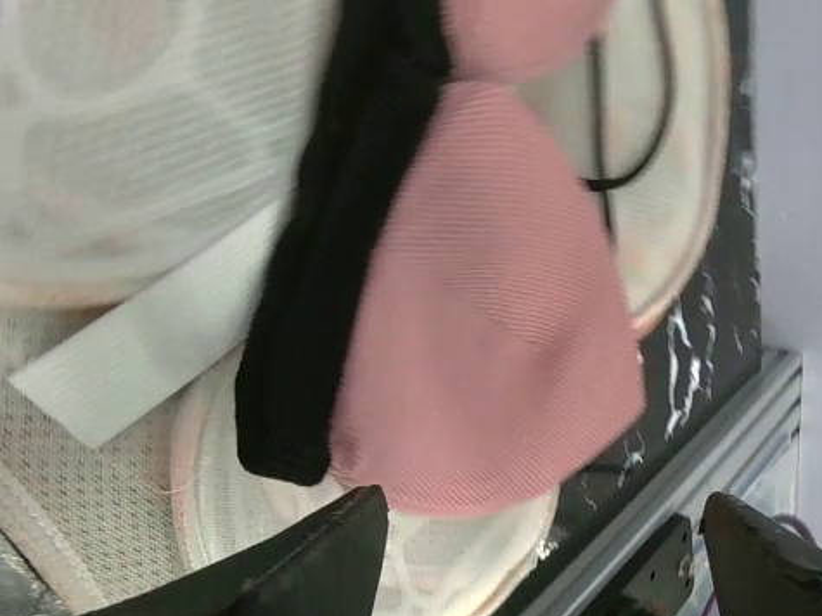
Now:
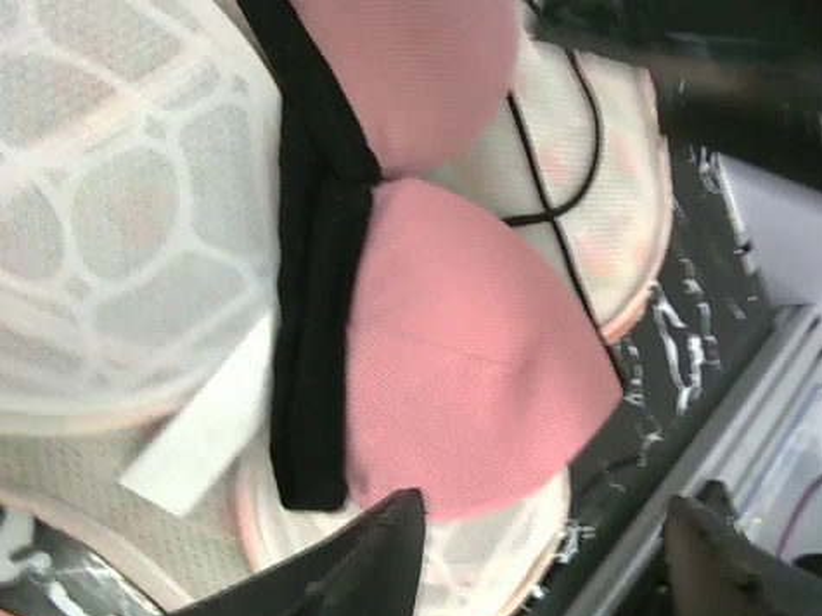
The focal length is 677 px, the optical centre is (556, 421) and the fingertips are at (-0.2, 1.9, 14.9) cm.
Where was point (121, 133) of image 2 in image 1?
out of view
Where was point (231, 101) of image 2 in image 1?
out of view
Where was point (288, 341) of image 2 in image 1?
[294, 245]
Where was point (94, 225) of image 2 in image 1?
[54, 6]
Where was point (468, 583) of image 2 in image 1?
[427, 591]
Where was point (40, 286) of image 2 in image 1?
out of view
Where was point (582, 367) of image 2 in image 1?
[610, 364]
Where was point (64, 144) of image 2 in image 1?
out of view
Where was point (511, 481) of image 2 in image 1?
[510, 483]
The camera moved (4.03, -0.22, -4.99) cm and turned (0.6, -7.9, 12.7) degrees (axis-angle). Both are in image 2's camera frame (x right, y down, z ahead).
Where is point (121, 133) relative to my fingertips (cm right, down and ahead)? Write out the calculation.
Same point in image 1: out of view, so can't triangulate
Estimated depth ≈ 20.8 cm
Right of the camera ≈ -13.6 cm
Down from the camera ≈ -9.0 cm
Offset = (right, down, depth) - fingertips = (-13.6, -9.0, 20.8) - (-0.2, 1.9, 14.9) = (-13.4, -10.9, 5.9) cm
Would the fingertips close on that exact spot? no
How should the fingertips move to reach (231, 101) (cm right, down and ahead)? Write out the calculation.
Same point in image 1: out of view, so can't triangulate
Estimated depth ≈ 22.2 cm
Right of the camera ≈ -10.8 cm
Down from the camera ≈ -10.7 cm
Offset = (right, down, depth) - fingertips = (-10.8, -10.7, 22.2) - (-0.2, 1.9, 14.9) = (-10.6, -12.6, 7.3) cm
Would the fingertips close on that exact spot? no
